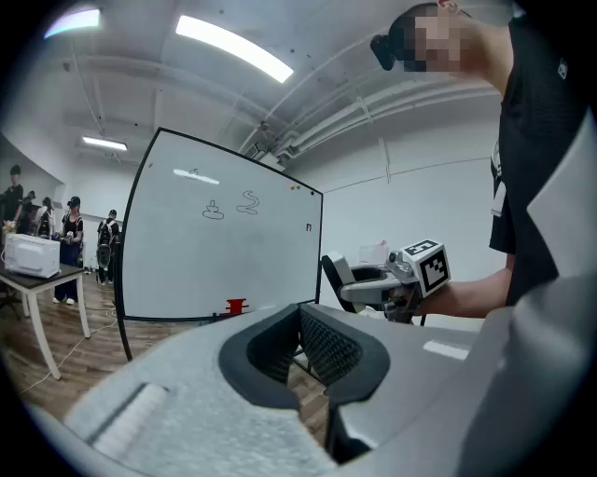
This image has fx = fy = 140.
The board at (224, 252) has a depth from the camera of 25.9 inches.
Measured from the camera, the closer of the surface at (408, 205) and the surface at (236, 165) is the surface at (236, 165).
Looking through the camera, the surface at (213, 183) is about 24.8 inches away.
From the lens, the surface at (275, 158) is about 101.0 inches away.
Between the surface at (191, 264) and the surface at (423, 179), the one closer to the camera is the surface at (191, 264).
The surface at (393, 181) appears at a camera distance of 55.8 inches.
